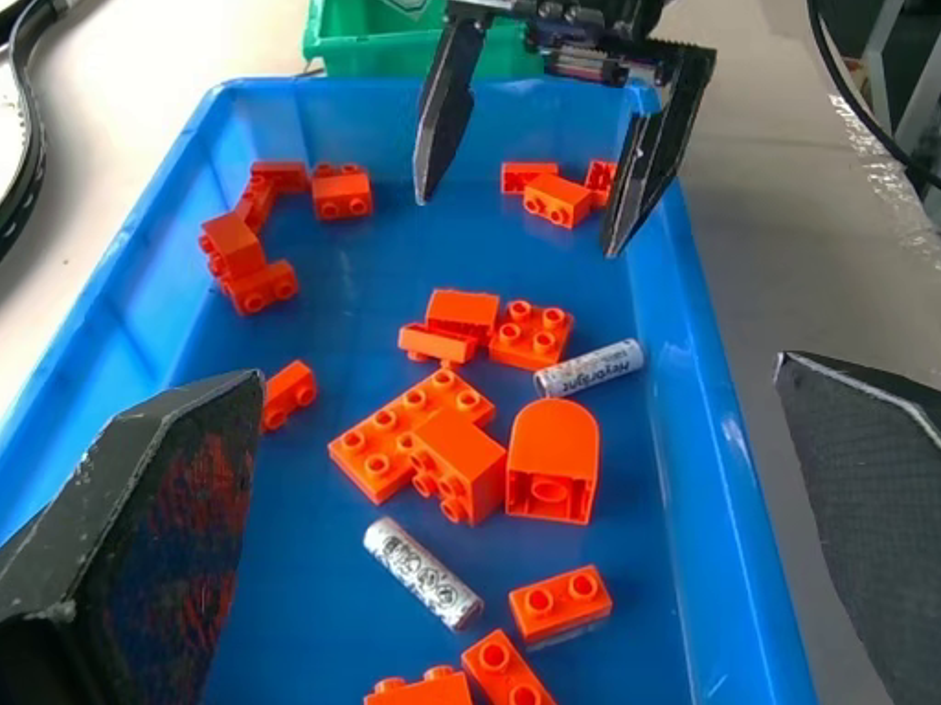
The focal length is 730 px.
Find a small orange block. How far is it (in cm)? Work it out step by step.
Pixel: (495, 663)
Endpoints: (491, 700), (532, 672)
Apparent size = √((532 − 491)² + (700 − 672)²) = 50 px
Physical size ≈ 1.4 cm
Distance = focal length × physical size / apparent size = 730 × 1.4 / 50 = 20.4 cm
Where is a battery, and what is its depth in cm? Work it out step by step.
Pixel: (412, 564)
Endpoints: (371, 524), (471, 619)
Apparent size = √((471 − 371)² + (619 − 524)²) = 138 px
Physical size ≈ 4.6 cm
Distance = focal length × physical size / apparent size = 730 × 4.6 / 138 = 24.3 cm
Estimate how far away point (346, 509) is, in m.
0.264
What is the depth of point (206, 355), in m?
0.315
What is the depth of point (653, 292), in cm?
29.6
